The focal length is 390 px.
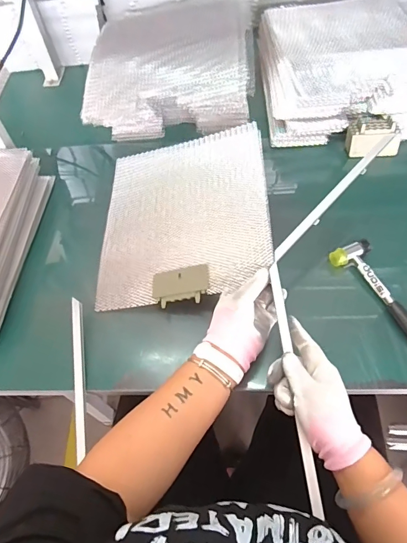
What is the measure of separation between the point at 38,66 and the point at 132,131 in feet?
1.13

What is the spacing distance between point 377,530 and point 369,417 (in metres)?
0.34

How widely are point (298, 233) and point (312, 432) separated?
0.26 m

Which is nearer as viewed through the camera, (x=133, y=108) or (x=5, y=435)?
(x=133, y=108)

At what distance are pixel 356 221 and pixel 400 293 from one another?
0.23 meters

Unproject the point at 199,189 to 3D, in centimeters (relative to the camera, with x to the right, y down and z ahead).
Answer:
(-0.6, -13.6, 65.1)

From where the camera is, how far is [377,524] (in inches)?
14.60

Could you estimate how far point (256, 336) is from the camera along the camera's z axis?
48.4cm

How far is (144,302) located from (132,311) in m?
0.03

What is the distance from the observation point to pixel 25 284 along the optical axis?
65.7cm

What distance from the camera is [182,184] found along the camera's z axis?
67.1 cm

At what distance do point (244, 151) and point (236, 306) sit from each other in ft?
0.99

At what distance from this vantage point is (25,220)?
0.65 metres

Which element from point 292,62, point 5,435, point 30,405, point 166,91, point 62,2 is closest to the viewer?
point 166,91

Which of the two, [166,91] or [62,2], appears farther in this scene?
[62,2]

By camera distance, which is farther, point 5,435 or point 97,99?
point 5,435

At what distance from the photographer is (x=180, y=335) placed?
22.95 inches

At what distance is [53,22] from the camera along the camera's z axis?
86.6 cm

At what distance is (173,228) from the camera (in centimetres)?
62.8

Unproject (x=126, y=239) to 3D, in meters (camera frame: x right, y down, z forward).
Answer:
(-0.127, -0.053, 0.642)

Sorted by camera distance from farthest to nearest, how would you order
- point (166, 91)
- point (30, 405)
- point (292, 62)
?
point (30, 405) > point (292, 62) > point (166, 91)

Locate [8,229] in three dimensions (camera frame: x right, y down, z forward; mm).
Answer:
(-307, -65, 612)

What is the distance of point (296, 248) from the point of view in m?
1.21
